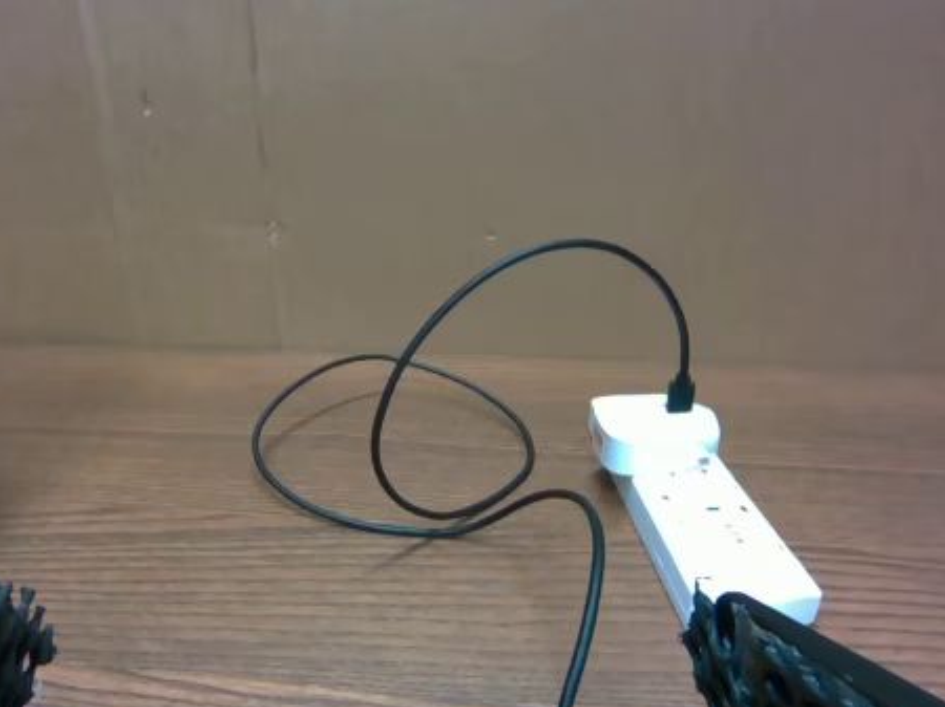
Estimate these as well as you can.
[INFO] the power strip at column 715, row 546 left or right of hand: Right.
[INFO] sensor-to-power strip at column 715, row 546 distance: 34.8 cm.
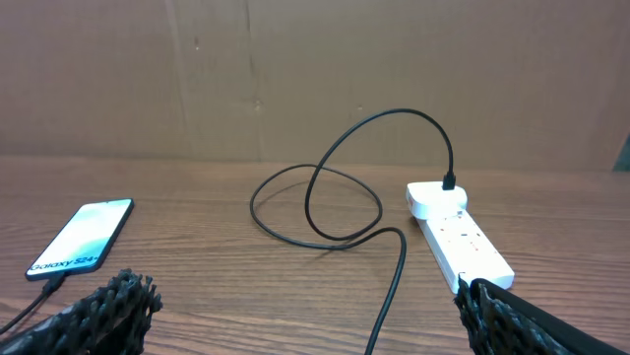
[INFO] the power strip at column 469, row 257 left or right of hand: Right.
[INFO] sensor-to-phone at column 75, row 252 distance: 38.4 cm.
